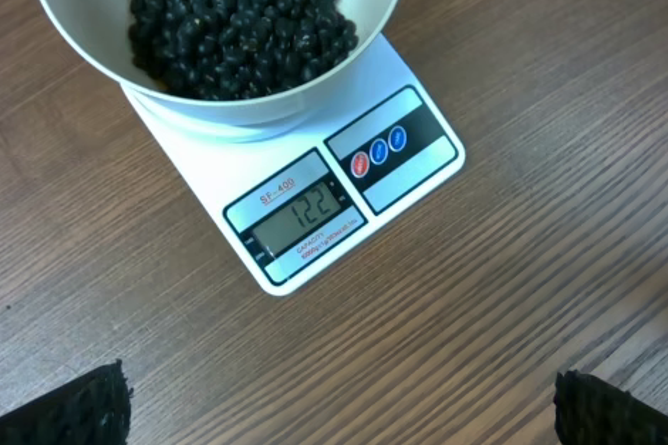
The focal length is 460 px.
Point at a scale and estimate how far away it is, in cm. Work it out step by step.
Position in the image: (300, 191)
Endpoints: (199, 197), (398, 56)
Size in the image = √((398 − 199)² + (197 − 56)²) = 244 px
Actual size ≈ 14.9 cm
Distance = focal length × actual size / size in the image = 460 × 14.9 / 244 = 28.1 cm
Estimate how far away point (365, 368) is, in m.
0.28
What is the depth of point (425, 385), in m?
0.28
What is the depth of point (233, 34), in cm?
23.9
